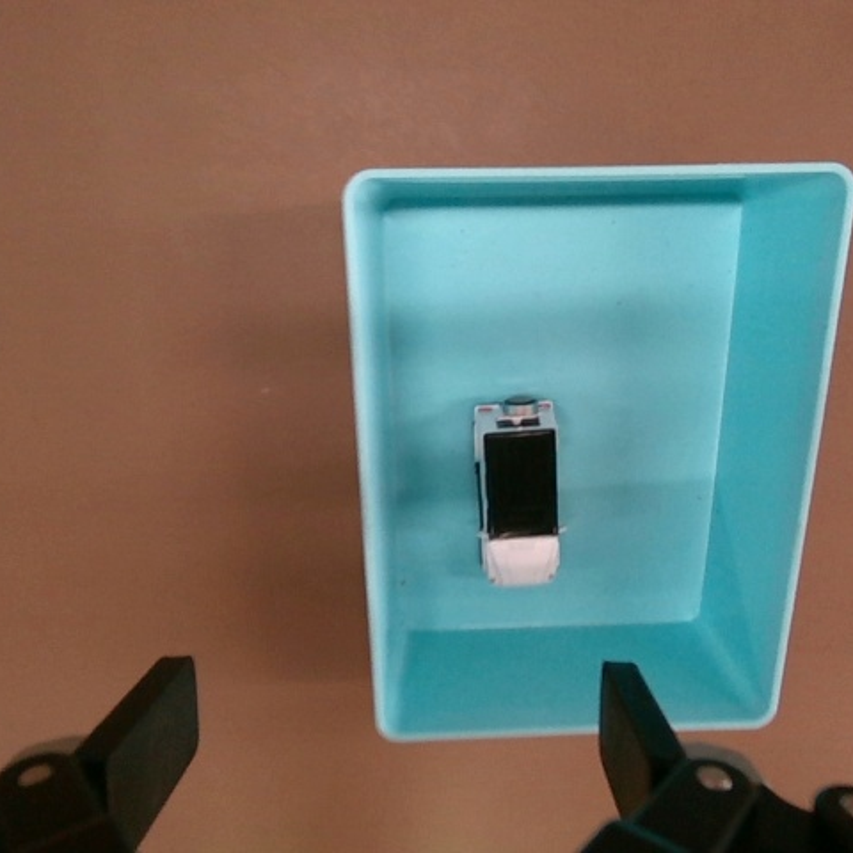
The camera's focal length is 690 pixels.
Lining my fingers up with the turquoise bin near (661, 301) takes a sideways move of 15 cm right.
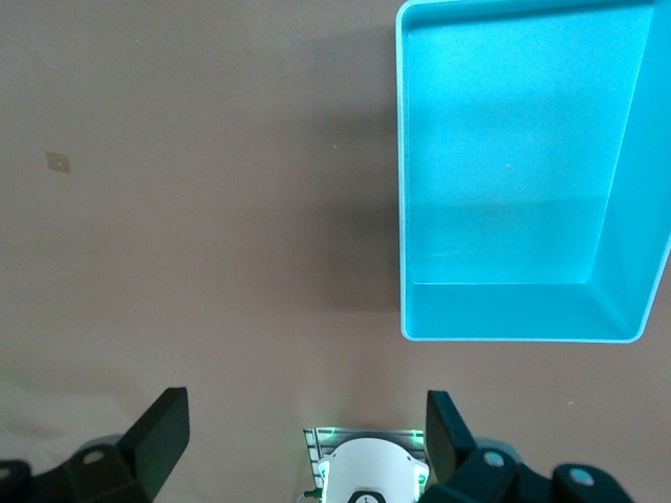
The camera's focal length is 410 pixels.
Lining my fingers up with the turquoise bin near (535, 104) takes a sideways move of 21 cm right.
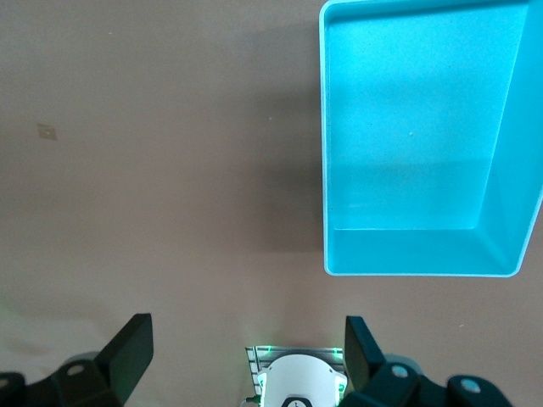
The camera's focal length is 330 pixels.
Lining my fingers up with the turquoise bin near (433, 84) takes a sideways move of 21 cm right.
